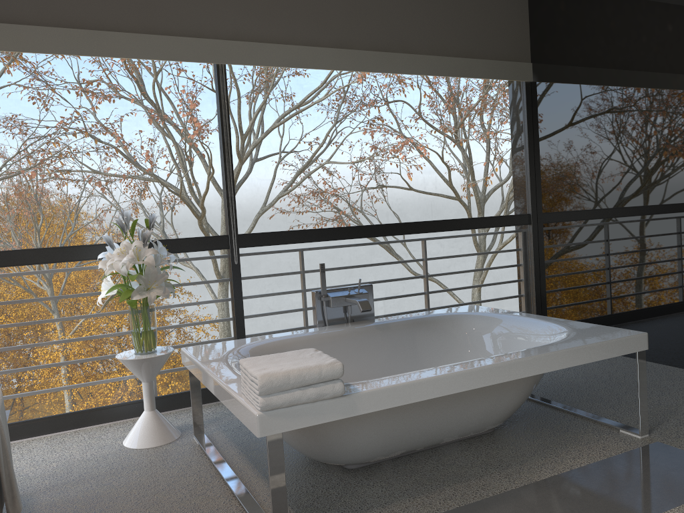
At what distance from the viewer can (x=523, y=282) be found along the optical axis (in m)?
8.81

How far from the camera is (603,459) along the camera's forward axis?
2627 mm

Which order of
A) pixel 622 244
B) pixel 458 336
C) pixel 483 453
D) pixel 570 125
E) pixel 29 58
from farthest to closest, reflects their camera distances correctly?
pixel 29 58, pixel 570 125, pixel 622 244, pixel 458 336, pixel 483 453

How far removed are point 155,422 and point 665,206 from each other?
3.48m

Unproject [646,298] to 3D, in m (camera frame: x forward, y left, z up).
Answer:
(4.15, -2.13, -0.33)

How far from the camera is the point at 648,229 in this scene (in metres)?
4.09

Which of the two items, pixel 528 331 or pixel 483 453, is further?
pixel 528 331

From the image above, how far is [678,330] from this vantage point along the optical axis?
395 centimetres

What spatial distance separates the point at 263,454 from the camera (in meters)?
2.94

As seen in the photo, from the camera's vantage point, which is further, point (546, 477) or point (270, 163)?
point (270, 163)

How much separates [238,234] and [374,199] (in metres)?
2.38

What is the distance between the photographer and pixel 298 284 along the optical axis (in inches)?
217

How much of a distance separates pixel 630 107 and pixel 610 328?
76.4 inches

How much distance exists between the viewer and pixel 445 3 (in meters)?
4.55

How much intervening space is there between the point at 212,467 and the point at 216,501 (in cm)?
37

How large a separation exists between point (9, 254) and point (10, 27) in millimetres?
1256

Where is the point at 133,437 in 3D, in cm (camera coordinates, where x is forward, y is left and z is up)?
(317, 112, -100)

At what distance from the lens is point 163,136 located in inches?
610

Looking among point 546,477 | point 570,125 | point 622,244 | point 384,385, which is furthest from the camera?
point 570,125

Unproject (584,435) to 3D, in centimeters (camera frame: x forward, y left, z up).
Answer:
(291, -119, -91)

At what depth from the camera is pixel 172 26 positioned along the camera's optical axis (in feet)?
12.0

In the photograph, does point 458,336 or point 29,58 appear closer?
point 458,336

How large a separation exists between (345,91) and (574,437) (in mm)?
15522
